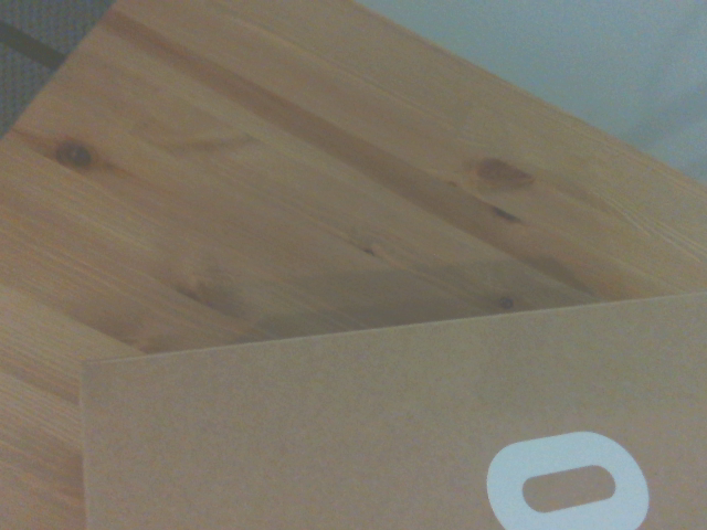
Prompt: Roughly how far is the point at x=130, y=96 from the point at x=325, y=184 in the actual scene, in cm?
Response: 15.9 cm

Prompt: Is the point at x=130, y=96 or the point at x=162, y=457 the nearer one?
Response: the point at x=162, y=457

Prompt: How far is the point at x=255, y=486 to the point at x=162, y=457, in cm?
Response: 5.0 cm

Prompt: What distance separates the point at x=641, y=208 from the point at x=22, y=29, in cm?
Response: 135.8 cm

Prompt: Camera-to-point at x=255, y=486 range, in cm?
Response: 35.2 cm

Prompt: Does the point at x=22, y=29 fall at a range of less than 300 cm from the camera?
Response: yes

